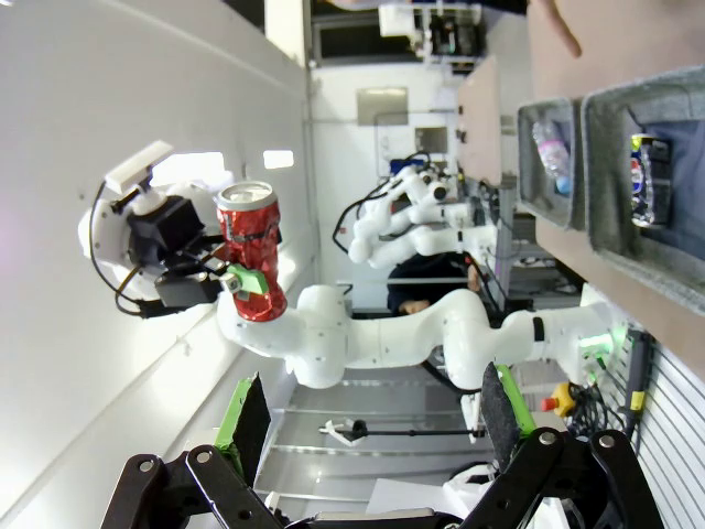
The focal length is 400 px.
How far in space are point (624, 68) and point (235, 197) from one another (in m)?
0.564

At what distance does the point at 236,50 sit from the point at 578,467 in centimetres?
388.3

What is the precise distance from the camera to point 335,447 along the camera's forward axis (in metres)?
4.044

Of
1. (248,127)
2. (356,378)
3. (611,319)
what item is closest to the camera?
(611,319)

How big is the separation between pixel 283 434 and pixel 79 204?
11.016 feet

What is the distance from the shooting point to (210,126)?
2838mm

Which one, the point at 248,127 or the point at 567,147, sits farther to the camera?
the point at 248,127

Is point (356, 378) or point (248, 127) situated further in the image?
point (356, 378)

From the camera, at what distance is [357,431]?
81.85 inches

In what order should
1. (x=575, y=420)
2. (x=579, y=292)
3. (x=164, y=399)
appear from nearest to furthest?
(x=575, y=420)
(x=579, y=292)
(x=164, y=399)

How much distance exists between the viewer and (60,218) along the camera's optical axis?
1507 mm

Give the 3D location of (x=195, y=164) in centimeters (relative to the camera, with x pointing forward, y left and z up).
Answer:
(266.6, 109.6, 77.0)

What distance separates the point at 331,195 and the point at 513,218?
418.2cm

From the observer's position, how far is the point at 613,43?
44.9 centimetres

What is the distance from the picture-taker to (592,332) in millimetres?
773

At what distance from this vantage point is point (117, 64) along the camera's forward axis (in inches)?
70.42

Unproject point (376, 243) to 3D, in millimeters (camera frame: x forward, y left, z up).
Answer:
(1941, -128, 145)

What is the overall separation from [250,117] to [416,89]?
9.247ft

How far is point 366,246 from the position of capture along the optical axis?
192.1cm

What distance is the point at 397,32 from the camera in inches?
166.64

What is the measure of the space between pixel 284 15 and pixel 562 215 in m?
5.119

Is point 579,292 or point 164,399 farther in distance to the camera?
point 164,399

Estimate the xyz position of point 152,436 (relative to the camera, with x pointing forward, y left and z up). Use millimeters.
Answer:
(2059, 1166, -970)
